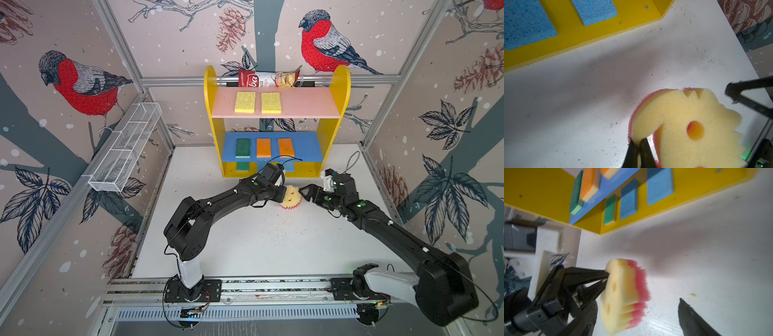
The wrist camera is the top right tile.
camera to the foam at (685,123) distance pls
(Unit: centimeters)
8.1
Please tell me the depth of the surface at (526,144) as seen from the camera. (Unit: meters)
0.150
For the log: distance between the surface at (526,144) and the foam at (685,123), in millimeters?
236
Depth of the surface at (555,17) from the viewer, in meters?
0.178
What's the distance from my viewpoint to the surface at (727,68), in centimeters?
32.1
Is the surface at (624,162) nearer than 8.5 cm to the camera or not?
yes
